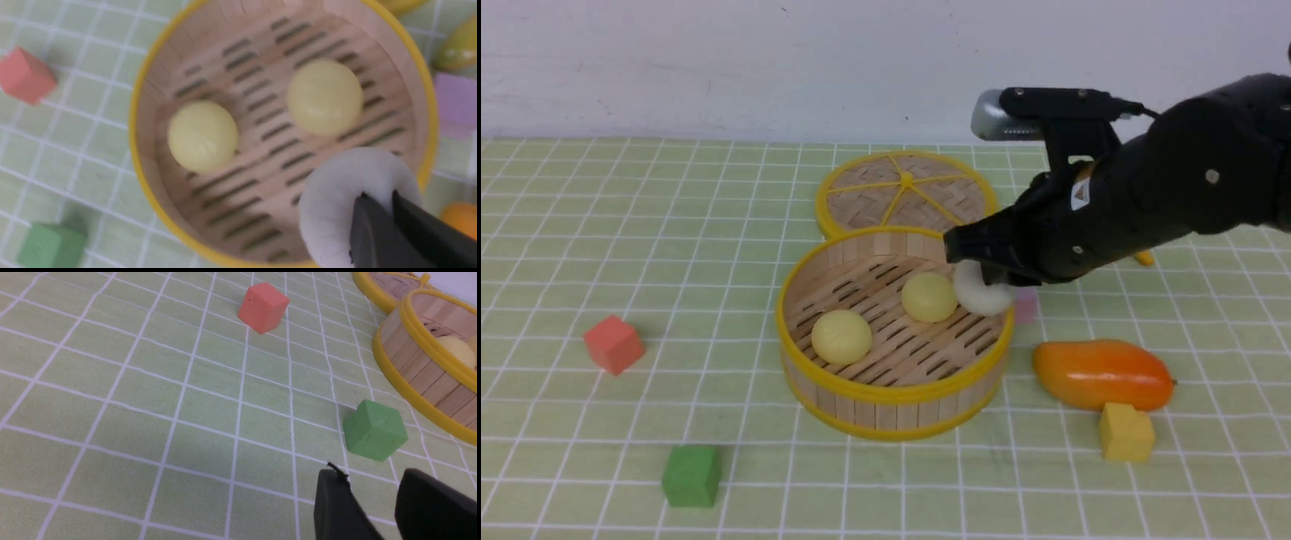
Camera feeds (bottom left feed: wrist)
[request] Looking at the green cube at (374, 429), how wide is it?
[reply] 0.054m, roughly.
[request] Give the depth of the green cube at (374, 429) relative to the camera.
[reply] 0.271m or so.
